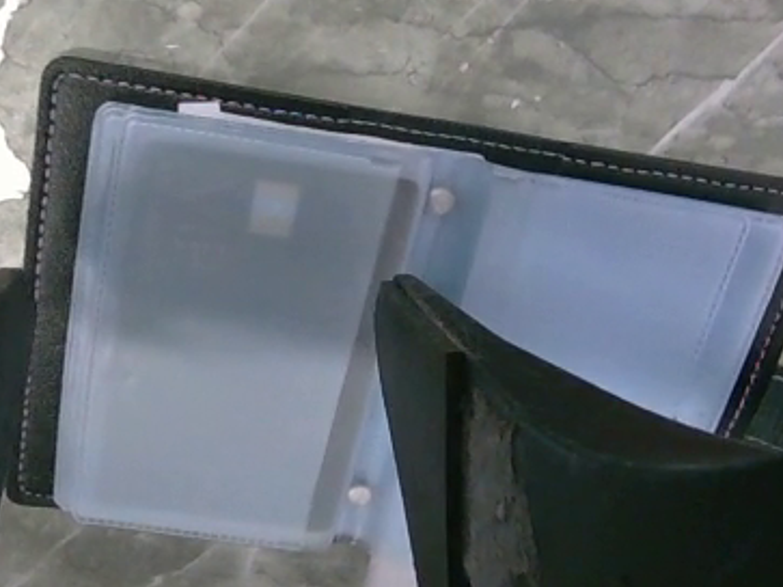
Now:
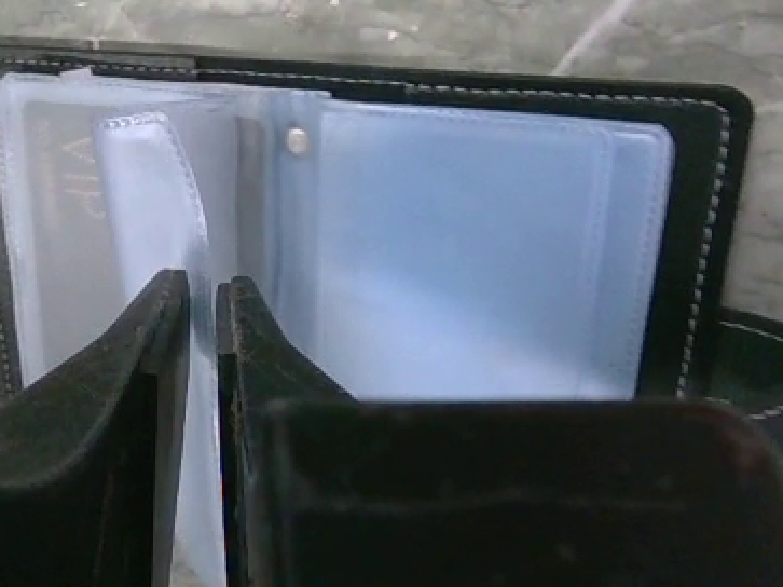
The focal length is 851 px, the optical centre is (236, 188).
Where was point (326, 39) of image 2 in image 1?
[449, 102]
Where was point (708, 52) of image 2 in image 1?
out of view
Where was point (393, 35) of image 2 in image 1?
[516, 103]
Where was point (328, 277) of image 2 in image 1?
hidden
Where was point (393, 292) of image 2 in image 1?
hidden
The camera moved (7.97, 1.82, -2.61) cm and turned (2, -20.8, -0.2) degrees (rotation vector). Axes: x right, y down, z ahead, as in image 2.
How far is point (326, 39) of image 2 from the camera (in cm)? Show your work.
Same point in image 1: (449, 102)
Lens distortion: small
Corrected for the turn = (449, 102) rotated by (-2, 20.8, 0.2) degrees = (828, 121)
Parallax in x = 828 - 326 = 502 px
Pixels from centre = 828 - 236 = 592 px
Depth = (focal length * move right - pixels from centre * move ahead) / parallax = (851 * 7.97 - 592 * (-2.61)) / 502 = (6782.47 - (-1545.12)) / 502 = 8327.59 / 502 = 16.6 cm
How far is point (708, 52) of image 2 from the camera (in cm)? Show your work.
Same point in image 1: out of view, so can't triangulate
Depth ~ 14.3 cm
